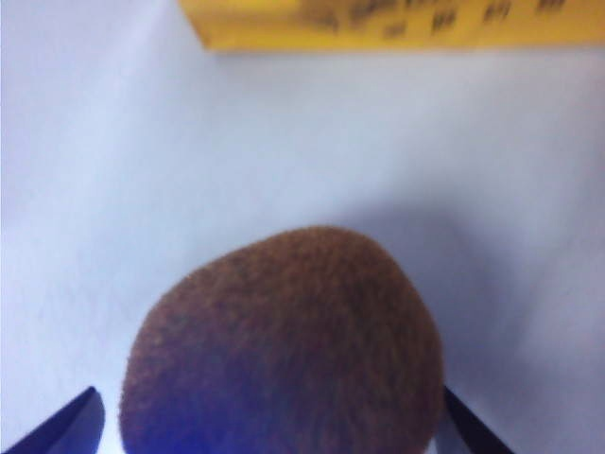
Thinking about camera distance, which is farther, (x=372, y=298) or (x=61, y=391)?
(x=61, y=391)

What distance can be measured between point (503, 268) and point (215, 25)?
0.373 feet

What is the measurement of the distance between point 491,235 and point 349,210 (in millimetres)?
42

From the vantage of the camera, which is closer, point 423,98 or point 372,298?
point 372,298

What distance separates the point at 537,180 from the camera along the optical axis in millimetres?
124

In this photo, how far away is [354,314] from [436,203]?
5.7 centimetres

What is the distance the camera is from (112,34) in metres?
0.168

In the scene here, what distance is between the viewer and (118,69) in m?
0.165

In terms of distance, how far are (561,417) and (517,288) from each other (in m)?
0.035

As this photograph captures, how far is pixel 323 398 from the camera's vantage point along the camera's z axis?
3.03 inches

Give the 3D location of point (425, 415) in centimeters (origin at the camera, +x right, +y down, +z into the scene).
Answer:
(2.3, 3.7, 8.3)

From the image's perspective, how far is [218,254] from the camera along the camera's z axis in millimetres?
143

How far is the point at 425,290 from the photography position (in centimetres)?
12.6

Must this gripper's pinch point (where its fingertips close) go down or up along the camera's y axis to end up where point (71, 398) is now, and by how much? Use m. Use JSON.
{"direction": "down", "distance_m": 0.021}

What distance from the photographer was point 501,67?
132 millimetres

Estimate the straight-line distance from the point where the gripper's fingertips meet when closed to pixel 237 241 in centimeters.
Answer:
5.8

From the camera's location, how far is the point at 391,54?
5.53 inches

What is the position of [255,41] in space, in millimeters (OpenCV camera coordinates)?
(-17, -60, 142)

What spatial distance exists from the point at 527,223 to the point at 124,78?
14.9 cm

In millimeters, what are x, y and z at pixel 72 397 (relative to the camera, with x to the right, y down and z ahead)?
(-80, 58, 146)

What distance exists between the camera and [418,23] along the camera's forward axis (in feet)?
0.390

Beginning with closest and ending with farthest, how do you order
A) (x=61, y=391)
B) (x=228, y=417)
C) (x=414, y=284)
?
(x=228, y=417), (x=414, y=284), (x=61, y=391)

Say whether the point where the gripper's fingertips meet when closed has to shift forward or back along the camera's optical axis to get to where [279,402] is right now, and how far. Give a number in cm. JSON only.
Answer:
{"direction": "back", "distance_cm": 2.0}

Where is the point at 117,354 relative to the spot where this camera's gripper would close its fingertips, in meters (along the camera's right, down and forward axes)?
(-0.055, 0.006, 0.049)

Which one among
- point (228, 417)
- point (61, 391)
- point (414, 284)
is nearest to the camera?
point (228, 417)

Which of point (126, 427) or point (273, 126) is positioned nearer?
point (126, 427)
